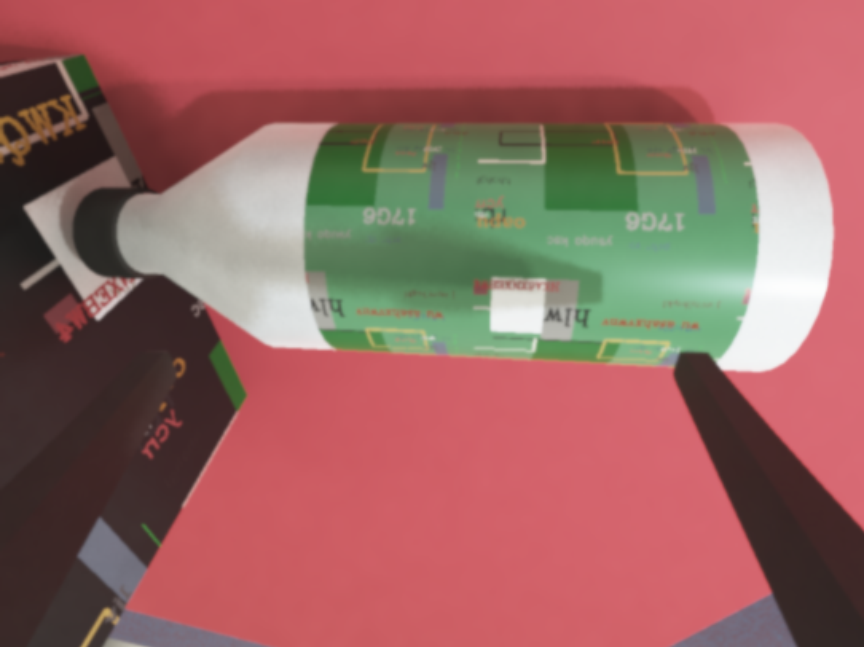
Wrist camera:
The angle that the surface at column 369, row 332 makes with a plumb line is 75 deg.
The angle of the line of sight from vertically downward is 41 deg.
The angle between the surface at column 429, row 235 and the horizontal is 32 deg.
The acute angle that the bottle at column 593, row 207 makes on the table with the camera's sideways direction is 3 deg.
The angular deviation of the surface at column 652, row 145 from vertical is 14 deg.
